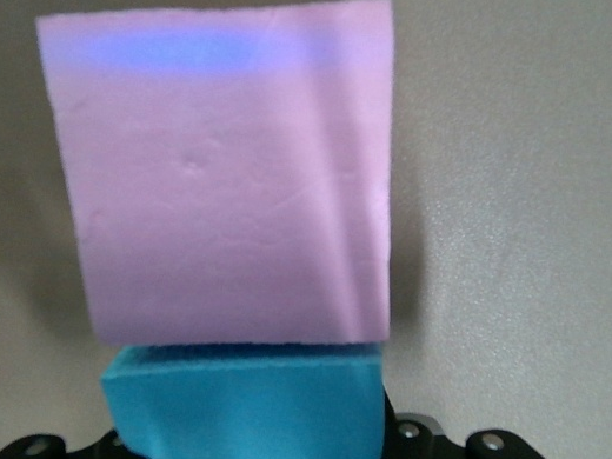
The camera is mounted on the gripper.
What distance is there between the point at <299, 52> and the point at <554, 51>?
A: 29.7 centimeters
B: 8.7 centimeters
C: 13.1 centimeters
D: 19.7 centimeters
B
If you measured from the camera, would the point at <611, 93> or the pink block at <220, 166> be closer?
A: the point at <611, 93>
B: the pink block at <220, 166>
B
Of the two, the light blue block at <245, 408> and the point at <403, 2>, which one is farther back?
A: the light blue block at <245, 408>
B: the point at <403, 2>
B
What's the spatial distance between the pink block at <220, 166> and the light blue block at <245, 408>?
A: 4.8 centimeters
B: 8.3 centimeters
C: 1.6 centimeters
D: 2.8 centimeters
A
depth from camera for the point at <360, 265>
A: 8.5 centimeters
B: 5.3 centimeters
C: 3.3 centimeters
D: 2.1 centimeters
A
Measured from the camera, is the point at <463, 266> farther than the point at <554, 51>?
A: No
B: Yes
B
